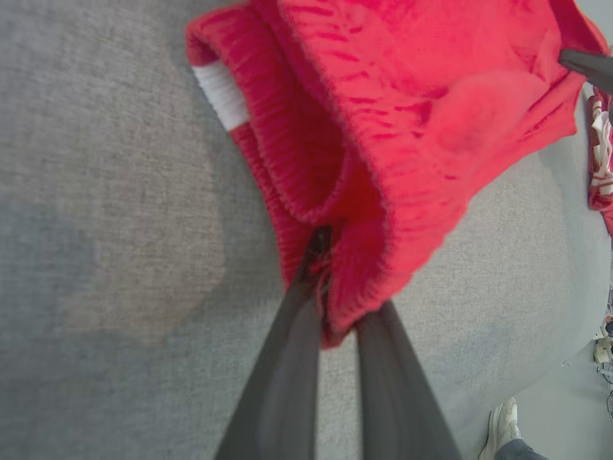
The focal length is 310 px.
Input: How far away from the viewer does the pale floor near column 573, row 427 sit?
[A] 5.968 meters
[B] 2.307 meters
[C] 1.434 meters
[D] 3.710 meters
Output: [C] 1.434 meters
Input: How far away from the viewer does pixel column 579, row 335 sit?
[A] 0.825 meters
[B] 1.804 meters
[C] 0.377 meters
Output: [C] 0.377 meters
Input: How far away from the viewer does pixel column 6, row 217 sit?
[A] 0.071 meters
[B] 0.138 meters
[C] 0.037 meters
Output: [A] 0.071 meters
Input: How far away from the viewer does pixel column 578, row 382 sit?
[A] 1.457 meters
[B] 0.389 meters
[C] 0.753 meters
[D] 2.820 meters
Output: [A] 1.457 meters
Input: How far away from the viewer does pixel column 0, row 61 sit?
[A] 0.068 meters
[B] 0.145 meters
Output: [A] 0.068 meters
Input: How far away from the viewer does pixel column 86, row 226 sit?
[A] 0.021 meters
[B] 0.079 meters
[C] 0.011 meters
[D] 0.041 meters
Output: [B] 0.079 meters
